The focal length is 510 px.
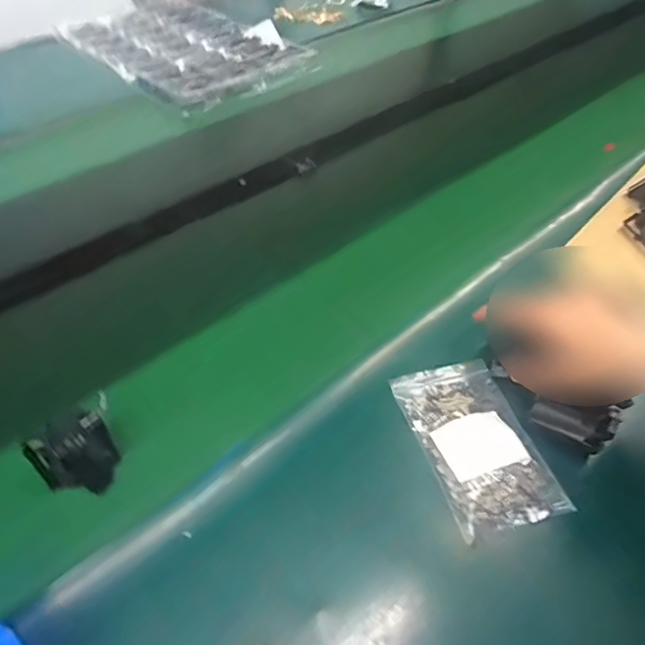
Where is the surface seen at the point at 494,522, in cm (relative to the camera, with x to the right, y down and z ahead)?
(13.6, 15.8, 40.0)

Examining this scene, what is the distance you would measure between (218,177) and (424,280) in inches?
20.37

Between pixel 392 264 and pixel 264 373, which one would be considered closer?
pixel 264 373

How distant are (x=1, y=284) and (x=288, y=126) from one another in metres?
0.699

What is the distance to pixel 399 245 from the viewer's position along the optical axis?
1.108m

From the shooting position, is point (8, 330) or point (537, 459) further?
point (8, 330)

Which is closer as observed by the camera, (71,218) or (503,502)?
(503,502)

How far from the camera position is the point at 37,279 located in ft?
2.077

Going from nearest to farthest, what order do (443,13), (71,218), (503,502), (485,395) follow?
(503,502) < (485,395) < (71,218) < (443,13)

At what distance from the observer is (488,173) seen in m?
1.017

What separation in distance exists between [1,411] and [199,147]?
2.353ft

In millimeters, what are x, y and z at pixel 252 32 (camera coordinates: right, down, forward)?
(-141, -584, 1023)

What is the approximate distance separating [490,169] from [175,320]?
2.425 ft

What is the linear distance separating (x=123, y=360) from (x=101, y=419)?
0.452 feet

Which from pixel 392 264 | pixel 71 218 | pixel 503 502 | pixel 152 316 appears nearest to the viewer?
pixel 503 502

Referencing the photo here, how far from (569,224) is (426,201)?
17.97 inches

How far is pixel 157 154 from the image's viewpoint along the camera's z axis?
1071 mm

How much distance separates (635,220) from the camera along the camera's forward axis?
63.4cm

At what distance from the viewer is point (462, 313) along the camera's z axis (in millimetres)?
589

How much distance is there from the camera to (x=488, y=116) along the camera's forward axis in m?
0.971

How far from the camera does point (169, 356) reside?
1.785 ft

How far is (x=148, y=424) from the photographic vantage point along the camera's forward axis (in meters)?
0.518

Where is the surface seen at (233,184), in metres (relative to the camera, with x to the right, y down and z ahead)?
(-0.123, -0.189, 0.696)
